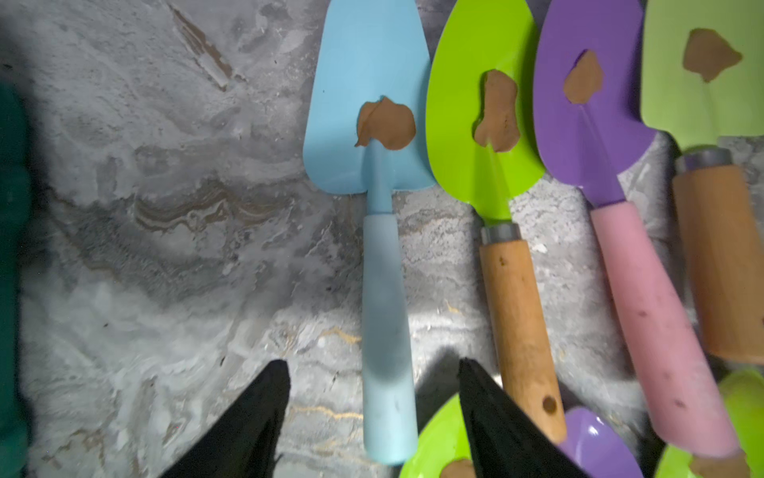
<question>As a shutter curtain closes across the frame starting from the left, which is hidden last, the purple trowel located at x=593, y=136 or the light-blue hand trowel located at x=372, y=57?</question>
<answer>the purple trowel</answer>
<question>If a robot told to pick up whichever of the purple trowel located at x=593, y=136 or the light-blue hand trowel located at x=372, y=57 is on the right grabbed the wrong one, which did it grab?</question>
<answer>the light-blue hand trowel</answer>
